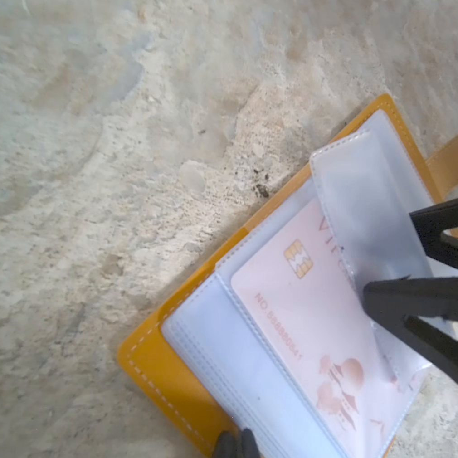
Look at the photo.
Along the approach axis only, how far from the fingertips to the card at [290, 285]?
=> 3.6 centimeters.
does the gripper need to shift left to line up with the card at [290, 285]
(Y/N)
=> N.
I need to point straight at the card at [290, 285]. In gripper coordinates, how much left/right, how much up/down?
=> 2.2 centimeters right, 3.4 centimeters up.
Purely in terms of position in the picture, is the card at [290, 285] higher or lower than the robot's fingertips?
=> Higher.
